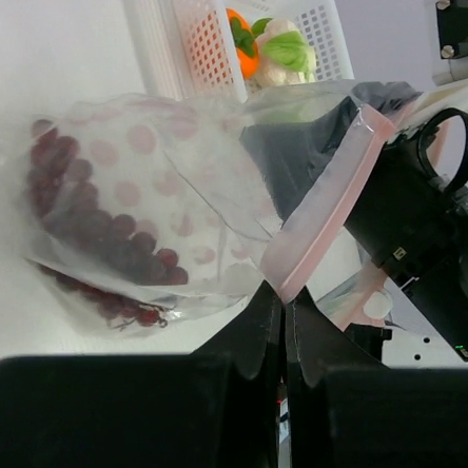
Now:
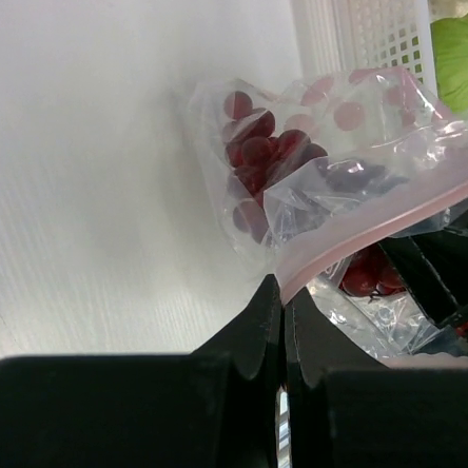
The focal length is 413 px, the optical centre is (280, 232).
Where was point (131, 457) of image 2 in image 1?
on the gripper
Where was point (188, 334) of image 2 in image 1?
hidden
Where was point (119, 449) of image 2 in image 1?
on the gripper
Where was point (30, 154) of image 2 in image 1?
out of view
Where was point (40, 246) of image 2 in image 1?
out of view
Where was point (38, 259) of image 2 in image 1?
out of view
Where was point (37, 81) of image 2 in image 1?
out of view
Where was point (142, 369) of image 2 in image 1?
on the gripper
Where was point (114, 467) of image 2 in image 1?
on the gripper
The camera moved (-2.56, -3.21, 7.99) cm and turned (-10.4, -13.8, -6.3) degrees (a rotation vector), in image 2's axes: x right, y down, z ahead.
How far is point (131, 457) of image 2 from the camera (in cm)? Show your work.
Same point in image 1: it moves with the camera, so can't triangulate
Depth by eye ~ 3.0 cm
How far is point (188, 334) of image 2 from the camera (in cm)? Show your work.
Same point in image 1: hidden, so can't triangulate
Depth by eye ~ 31.8 cm
